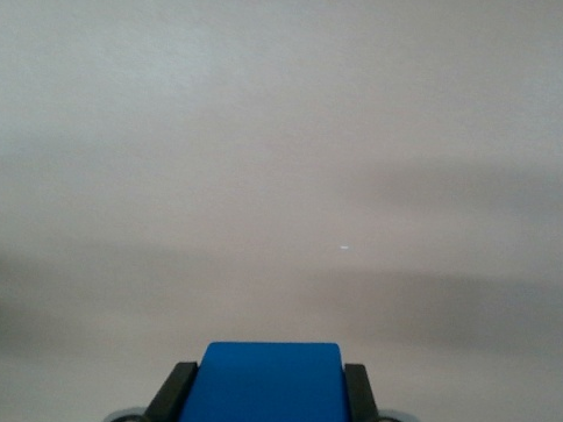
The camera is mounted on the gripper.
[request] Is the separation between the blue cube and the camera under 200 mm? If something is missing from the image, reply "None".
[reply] yes
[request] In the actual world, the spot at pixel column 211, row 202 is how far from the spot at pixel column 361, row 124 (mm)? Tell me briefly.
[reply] Just about 130 mm.
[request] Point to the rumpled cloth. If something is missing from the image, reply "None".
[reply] None
